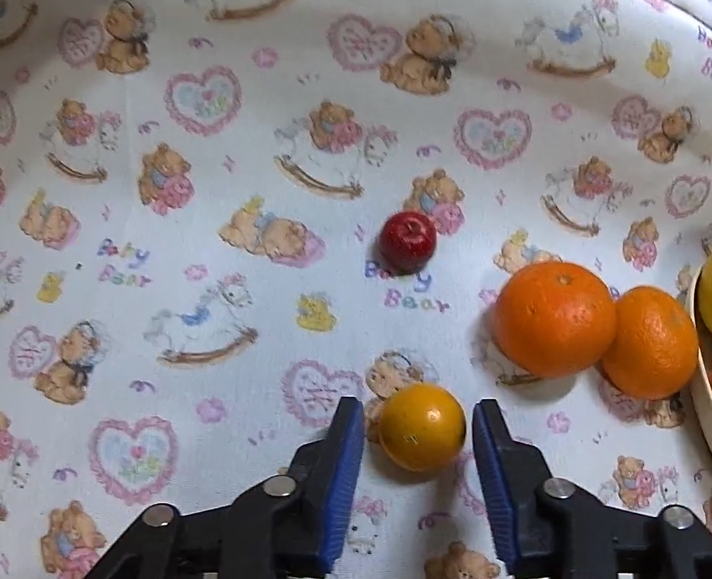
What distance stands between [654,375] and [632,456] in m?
0.037

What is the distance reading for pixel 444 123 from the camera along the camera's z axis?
16.8 cm

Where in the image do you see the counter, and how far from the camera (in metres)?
[83, 179], 0.175 metres

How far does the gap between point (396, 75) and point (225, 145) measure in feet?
0.269

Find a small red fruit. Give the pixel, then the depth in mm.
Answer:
(406, 240), 173 mm

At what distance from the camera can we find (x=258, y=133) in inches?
6.81

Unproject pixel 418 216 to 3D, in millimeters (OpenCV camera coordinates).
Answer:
(27, -33, 178)

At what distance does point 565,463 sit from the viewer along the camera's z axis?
0.132 metres

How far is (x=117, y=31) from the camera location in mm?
130

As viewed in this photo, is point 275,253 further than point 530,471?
Yes

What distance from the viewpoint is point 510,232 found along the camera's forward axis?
0.197m

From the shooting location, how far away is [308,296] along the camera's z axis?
0.557ft

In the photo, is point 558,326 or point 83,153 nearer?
point 558,326

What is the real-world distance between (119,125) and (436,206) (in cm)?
16.1

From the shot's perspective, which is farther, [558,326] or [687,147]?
[687,147]

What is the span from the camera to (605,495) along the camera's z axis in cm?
12.3

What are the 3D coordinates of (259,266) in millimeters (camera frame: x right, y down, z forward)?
(-42, -10, 177)

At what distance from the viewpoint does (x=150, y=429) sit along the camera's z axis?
0.127 m

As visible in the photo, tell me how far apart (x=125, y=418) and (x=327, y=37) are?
6.37 inches

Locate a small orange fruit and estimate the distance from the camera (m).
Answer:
(423, 427), 0.114 m
